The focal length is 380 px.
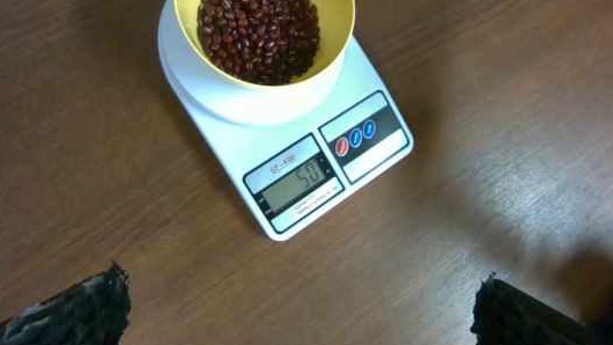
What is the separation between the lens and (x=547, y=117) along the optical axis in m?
0.39

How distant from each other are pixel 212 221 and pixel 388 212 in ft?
0.50

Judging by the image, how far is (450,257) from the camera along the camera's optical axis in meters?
0.35

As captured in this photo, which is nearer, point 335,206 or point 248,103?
point 248,103

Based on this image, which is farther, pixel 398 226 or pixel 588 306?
pixel 588 306

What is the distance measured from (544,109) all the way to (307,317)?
31.7cm

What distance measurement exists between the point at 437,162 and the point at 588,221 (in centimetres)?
18.1

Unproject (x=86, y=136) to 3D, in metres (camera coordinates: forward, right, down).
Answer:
(0.292, -0.172, -0.029)

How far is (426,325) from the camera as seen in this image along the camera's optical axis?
0.34 m

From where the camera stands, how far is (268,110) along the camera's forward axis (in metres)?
0.28

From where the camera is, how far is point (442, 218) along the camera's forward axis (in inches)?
13.78

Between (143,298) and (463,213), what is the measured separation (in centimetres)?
28.7

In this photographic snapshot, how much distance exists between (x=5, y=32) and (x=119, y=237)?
0.18m

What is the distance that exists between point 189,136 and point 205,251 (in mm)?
95

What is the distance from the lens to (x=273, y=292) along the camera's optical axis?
0.31 metres

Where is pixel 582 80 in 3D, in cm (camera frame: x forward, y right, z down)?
(39.9, 29.9, -10.0)

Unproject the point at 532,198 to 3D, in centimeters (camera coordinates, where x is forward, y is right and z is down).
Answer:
(37.3, 22.6, 2.6)

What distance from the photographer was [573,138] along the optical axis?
1.279 feet

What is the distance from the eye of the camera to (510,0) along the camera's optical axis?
38.9 centimetres

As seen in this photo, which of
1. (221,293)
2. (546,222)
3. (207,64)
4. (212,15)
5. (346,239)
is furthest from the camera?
(546,222)

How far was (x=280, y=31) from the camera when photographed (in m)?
0.28

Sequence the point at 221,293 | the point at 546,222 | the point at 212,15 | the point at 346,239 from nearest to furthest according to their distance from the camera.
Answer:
the point at 212,15
the point at 221,293
the point at 346,239
the point at 546,222

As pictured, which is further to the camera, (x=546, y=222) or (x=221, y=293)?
(x=546, y=222)
